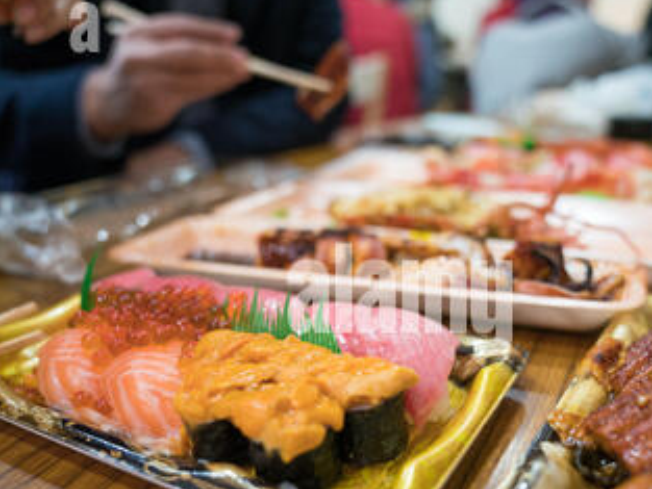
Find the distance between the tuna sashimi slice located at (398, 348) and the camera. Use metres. The camera is 0.226 m from the tuna sashimi slice located at (398, 348).
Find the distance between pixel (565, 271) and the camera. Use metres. The camera is 0.298 m from pixel (565, 271).
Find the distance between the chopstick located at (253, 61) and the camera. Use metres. The camera is 0.477 m from the chopstick located at (253, 61).
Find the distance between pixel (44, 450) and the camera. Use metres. The camera is 0.221 m from pixel (44, 450).
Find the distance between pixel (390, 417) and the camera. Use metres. The camera is 0.200 m from pixel (390, 417).
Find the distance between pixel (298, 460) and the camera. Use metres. The camera is 0.186 m from pixel (298, 460).
